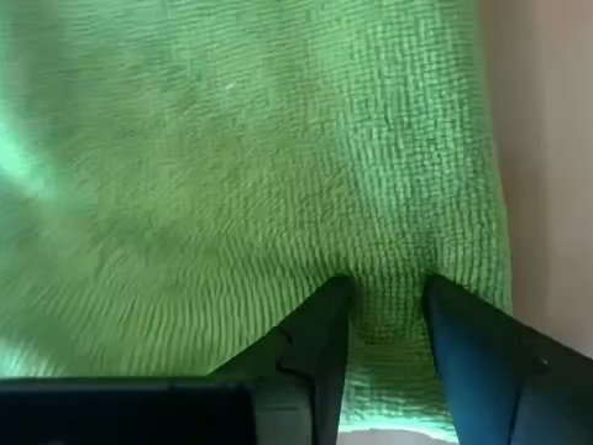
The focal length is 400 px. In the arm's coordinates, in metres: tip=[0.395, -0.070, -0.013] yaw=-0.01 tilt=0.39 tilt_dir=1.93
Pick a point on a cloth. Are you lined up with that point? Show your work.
Cloth: at (232, 146)
Going straight down, the gripper lands at: (394, 295)
Offset right in the picture ≈ -0.044 m
Offset up in the picture ≈ 0.042 m
Picture right, in the arm's axes = (cos(yaw), sin(yaw)) = (cos(-0.01), sin(-0.01)) = (1.000, -0.010)
Picture up, in the arm's axes = (-sin(yaw), cos(yaw)) = (0.010, 1.000)
Move = offset right * picture right + offset up * picture up = -0.044 * (1.000, -0.010) + 0.042 * (0.010, 1.000) = (-0.044, 0.042) m
Goal = tip + move = (0.395, -0.070) + (-0.044, 0.042) = (0.351, -0.028) m
Distance to move = sqrt((-0.044)^2 + 0.042^2) = 0.061 m
Lined up (within 0.02 m)? 0.061 >= 0.02, so no
